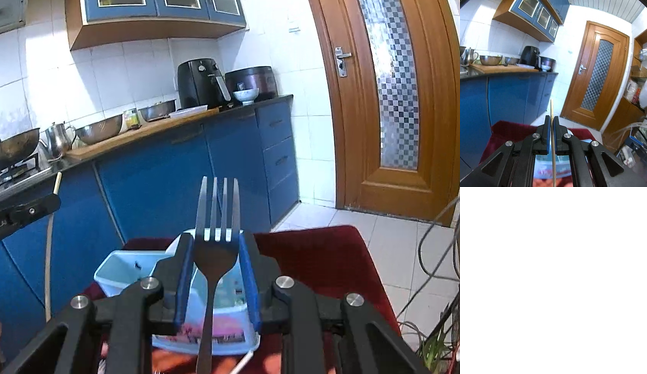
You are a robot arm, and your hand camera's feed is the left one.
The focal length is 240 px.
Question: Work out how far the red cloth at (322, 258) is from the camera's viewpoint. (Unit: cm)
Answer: Approximately 40.5 cm.

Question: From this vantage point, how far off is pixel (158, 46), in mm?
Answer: Approximately 1229 mm.

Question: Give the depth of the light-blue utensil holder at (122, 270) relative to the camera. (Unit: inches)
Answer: Approximately 11.5 in.

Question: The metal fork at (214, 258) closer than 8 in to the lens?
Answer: Yes.

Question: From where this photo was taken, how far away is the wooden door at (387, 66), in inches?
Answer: Approximately 37.8 in.

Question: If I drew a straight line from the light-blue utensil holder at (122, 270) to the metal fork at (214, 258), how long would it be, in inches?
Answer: Approximately 9.2 in.

